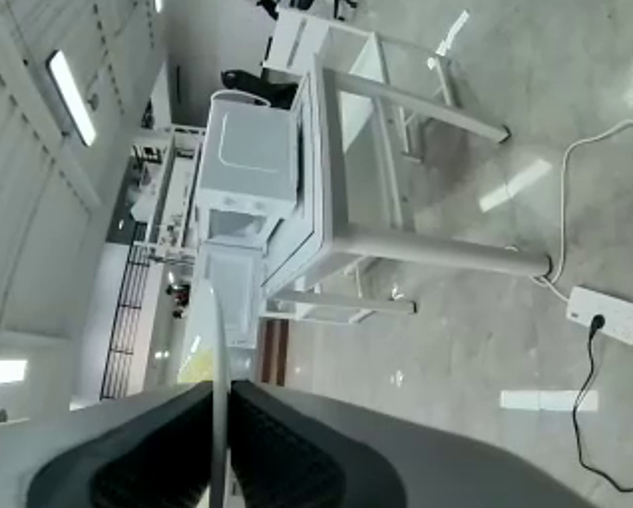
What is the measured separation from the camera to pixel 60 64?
63.91 inches

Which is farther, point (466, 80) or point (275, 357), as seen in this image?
point (275, 357)

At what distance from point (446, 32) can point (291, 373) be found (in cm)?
315.0

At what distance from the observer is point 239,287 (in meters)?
1.039

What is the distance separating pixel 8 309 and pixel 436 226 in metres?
3.503

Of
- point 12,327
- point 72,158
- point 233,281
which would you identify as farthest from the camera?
point 72,158

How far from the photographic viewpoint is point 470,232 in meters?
1.262

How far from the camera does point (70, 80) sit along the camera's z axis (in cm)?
184.2

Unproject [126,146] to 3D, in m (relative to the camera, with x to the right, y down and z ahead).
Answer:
(-2.892, -1.712, 3.870)

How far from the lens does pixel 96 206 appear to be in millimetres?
3440

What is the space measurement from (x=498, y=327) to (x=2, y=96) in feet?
11.320

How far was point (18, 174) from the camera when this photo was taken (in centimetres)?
179.8

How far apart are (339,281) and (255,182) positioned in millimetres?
1589

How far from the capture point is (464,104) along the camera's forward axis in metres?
1.285

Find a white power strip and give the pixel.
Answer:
(608, 309)

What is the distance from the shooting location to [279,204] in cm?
71.8

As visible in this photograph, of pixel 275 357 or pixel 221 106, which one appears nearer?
pixel 221 106

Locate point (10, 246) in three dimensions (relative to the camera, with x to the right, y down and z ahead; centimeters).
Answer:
(-273.6, -4.0, 182.8)
